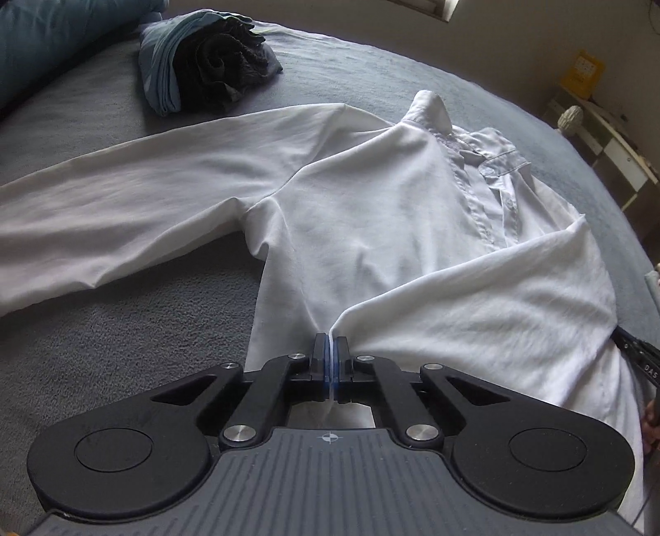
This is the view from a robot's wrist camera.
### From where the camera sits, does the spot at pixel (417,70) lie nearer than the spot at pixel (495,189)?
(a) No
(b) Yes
(a) No

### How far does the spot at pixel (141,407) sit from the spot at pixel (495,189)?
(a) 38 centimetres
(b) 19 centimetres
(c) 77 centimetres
(a) 38 centimetres

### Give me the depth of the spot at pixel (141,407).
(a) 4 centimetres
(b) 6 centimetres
(b) 6 centimetres

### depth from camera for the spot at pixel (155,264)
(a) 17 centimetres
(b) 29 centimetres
(a) 17 centimetres

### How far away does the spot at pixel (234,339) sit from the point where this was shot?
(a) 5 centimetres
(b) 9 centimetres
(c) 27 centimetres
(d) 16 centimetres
(d) 16 centimetres

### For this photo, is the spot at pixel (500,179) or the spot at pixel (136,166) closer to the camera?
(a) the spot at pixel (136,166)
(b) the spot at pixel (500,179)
(a) the spot at pixel (136,166)

